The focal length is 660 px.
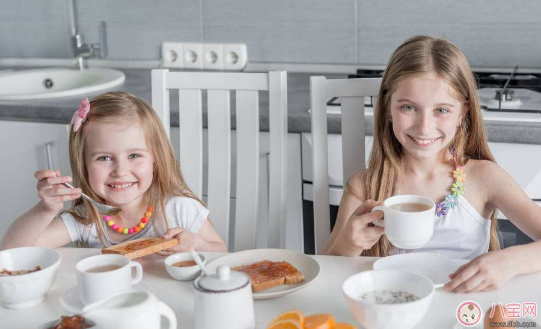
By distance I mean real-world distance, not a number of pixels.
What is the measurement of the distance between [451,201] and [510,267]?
16.1 inches

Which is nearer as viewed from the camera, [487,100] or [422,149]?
[422,149]

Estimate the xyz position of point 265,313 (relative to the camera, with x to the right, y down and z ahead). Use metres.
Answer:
(-0.01, 0.25, 1.11)

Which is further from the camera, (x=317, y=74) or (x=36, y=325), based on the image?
(x=317, y=74)

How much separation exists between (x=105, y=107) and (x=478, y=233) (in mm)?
933

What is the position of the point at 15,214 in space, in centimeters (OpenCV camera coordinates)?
(-91, 18, 235)

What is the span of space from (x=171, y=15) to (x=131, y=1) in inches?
7.1

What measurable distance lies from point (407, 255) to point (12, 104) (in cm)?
152

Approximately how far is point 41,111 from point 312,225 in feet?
3.18

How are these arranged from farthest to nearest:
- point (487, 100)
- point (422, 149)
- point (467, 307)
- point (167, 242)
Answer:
point (487, 100) → point (422, 149) → point (167, 242) → point (467, 307)

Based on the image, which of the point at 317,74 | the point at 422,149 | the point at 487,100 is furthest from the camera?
the point at 317,74

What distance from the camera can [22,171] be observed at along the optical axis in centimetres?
229

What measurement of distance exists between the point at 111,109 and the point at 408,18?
50.9 inches

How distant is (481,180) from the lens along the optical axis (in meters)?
1.55

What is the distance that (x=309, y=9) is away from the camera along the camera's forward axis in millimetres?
2510

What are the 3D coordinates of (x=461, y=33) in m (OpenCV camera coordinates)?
(0.68, -0.47, 2.36)

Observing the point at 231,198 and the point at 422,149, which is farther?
the point at 231,198

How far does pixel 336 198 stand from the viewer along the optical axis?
205 cm

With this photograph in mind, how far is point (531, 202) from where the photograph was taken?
1.44 metres

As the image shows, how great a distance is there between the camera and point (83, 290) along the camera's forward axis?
3.55 ft

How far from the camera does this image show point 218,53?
2.59m

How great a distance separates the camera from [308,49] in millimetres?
2549

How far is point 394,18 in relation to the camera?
2.42 meters
